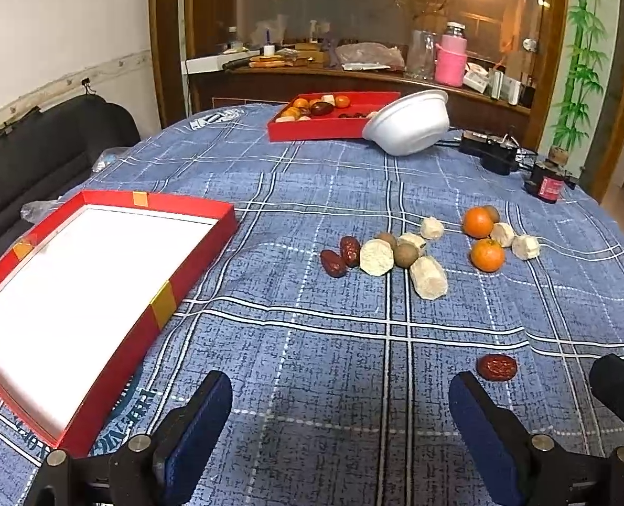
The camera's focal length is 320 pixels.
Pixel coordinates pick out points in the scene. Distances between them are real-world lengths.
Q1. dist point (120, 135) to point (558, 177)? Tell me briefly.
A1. ~1.447 meters

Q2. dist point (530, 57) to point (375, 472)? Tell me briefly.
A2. ~1.063 meters

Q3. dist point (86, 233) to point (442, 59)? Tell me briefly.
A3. ~0.853 meters

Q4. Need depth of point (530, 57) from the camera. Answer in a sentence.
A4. The depth is 0.658 meters.

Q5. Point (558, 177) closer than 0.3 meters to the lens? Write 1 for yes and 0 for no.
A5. 0

